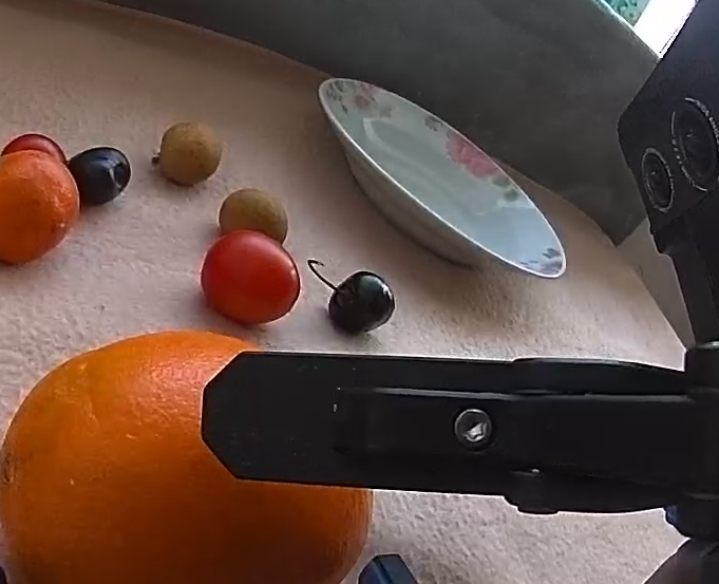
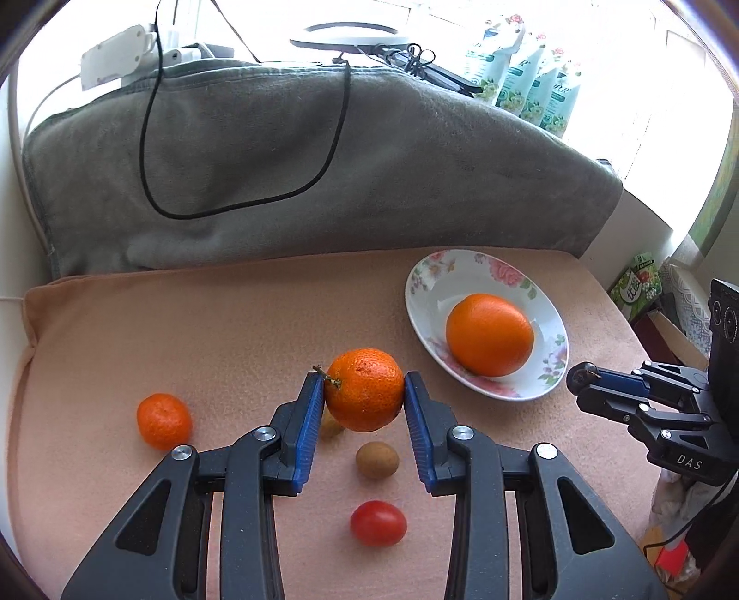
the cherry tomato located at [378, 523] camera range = 12.5 cm.
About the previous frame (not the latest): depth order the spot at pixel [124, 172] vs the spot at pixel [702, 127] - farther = The spot at pixel [124, 172].
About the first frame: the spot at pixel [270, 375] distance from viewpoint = 9.2 cm.
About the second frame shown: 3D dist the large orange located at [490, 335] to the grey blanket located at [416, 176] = 14.7 cm.
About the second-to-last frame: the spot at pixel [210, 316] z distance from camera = 21.4 cm.
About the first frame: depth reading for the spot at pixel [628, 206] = 64.0 cm.
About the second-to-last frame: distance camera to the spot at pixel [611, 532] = 26.4 cm.
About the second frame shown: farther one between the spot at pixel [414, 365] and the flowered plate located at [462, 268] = The flowered plate located at [462, 268].
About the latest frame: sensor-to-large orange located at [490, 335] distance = 19.3 cm.
